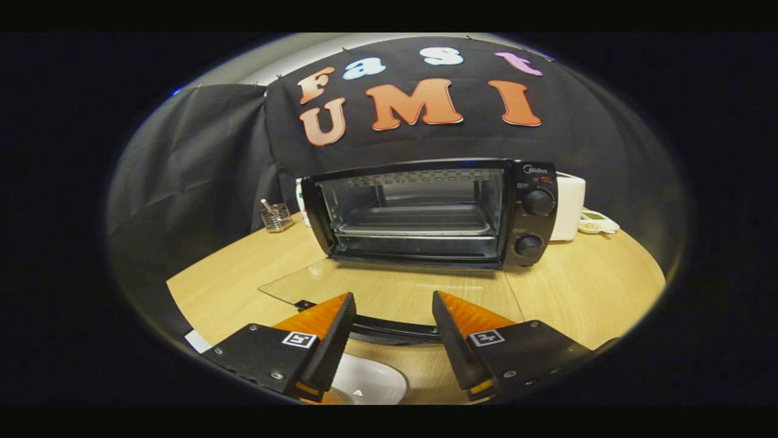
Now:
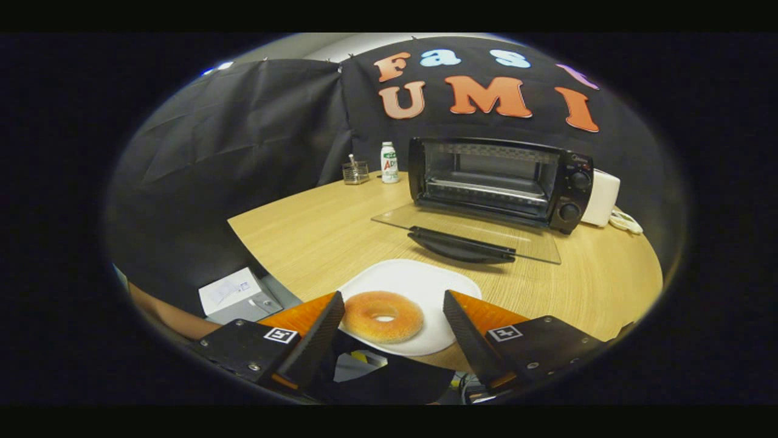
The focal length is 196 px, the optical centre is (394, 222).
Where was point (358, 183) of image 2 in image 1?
[280, 230]
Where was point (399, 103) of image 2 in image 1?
[320, 127]
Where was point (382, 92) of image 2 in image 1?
[302, 116]
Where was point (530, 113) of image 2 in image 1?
[460, 117]
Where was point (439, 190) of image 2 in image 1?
[353, 241]
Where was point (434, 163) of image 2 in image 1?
[345, 203]
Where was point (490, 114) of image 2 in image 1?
[416, 125]
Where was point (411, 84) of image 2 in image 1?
[331, 102]
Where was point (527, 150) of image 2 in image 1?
[458, 169]
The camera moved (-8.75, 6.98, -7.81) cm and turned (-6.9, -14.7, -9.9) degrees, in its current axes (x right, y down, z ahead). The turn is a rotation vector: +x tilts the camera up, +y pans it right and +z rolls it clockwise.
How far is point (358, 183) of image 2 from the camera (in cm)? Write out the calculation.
Match in image 1: (280, 230)
Lens distortion: too large to triangulate
Depth: about 77.6 cm
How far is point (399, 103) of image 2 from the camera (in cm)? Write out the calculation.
Match in image 1: (320, 127)
Lens distortion: too large to triangulate
Depth: about 90.4 cm
